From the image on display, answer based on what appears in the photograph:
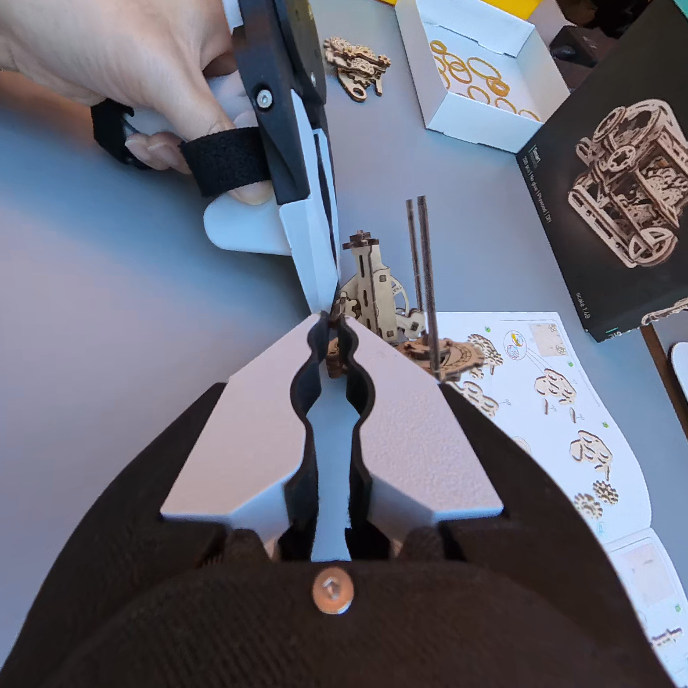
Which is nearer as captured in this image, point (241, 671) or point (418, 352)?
point (241, 671)

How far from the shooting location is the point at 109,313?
0.17 m

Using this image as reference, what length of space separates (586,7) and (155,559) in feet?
12.77

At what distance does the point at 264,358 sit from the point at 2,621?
12.8cm

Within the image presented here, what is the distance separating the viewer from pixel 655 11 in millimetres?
238

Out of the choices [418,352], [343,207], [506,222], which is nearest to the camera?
[418,352]

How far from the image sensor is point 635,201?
0.815 ft

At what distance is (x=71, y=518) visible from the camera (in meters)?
0.13

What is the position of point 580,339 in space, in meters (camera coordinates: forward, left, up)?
(0.278, -0.183, 0.005)

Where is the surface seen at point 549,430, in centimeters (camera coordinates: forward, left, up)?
(22.5, -12.9, -5.4)

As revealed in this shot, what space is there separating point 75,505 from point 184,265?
11.8cm

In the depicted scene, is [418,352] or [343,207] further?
[343,207]

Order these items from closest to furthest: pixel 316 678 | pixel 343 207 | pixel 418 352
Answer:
pixel 316 678
pixel 418 352
pixel 343 207

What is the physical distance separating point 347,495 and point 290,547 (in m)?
0.03

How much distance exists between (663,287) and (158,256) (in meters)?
0.31

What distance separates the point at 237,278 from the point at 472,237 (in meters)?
0.19

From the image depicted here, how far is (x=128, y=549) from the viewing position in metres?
0.06

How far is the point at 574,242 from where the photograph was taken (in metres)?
0.29

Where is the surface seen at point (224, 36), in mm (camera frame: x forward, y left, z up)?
(155, 53, 137)

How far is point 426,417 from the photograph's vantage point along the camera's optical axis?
0.09 m

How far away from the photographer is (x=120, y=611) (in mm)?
48

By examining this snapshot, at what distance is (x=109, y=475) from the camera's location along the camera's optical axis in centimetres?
14.3
